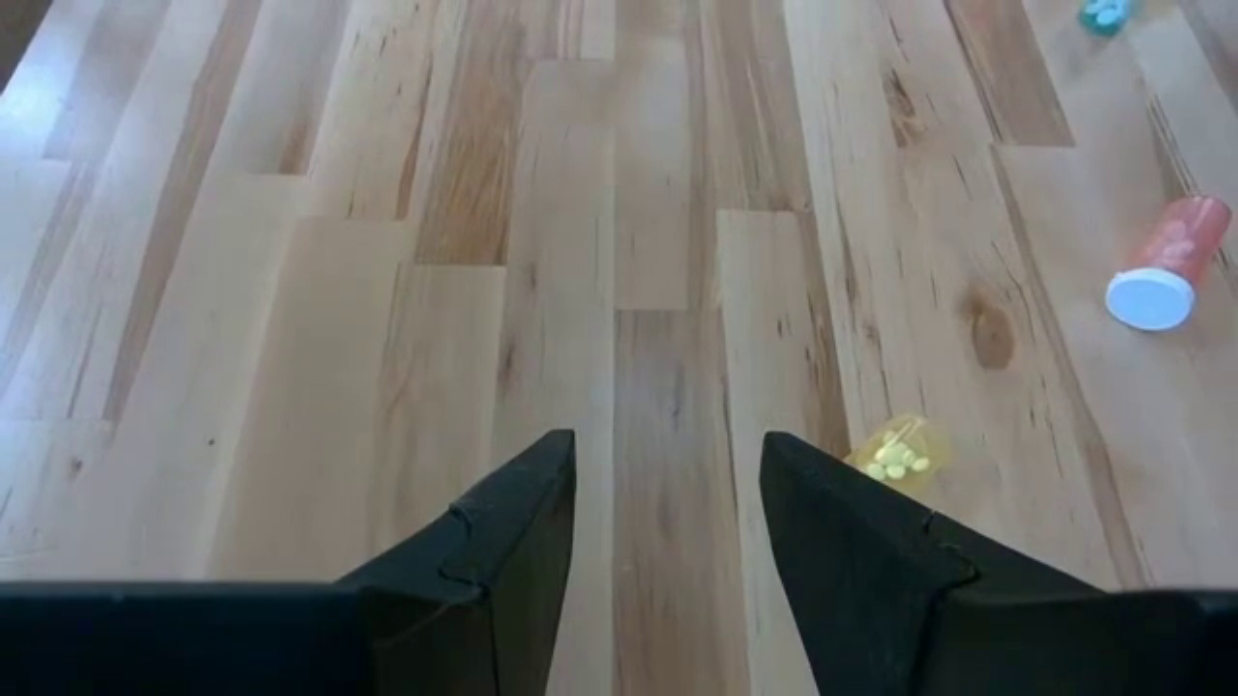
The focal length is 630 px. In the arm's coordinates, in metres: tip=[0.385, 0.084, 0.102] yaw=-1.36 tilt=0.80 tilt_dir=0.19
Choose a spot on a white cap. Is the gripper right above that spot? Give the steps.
White cap: pixel (1149, 298)
Where the gripper would land: (647, 556)
Gap right in the image ≈ 0.198 m
Gap up in the image ≈ 0.096 m
Image right, in the arm's axes = (cos(yaw), sin(yaw)) = (cos(-1.36), sin(-1.36)) = (0.209, -0.978)
Image up, in the arm's axes = (-sin(yaw), cos(yaw)) = (0.978, 0.209)
Move = gap right × image right + gap up × image up = 0.198 × (0.209, -0.978) + 0.096 × (0.978, 0.209) = (0.135, -0.174) m
Goal = tip + move = (0.385, 0.084) + (0.135, -0.174) = (0.520, -0.090) m
Length of the move = √(0.135² + (-0.174)²) = 0.220 m
Lined up (within 0.02 m)? 0.220 ≥ 0.02, so no
